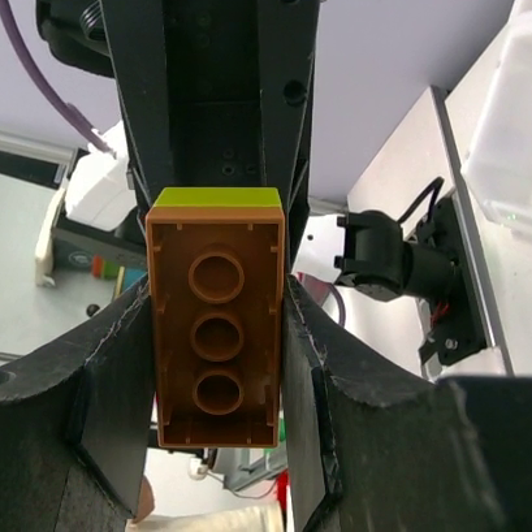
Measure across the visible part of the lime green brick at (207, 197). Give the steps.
Actual span: about 3.2 cm
Opposite edges: (157, 198), (278, 197)
Span in the image = sqrt((278 - 157)^2 + (198 - 197)^2) = 121 px
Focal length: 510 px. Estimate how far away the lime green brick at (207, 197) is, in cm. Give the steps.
Distance = focal length * actual span / span in the image = 510 * 3.2 / 121 = 13.5 cm
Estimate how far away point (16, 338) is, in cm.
256.8
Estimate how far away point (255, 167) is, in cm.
19.3
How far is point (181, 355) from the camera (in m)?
0.13
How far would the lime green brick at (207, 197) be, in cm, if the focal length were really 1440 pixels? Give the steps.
Distance = focal length * actual span / span in the image = 1440 * 3.2 / 121 = 38.1 cm
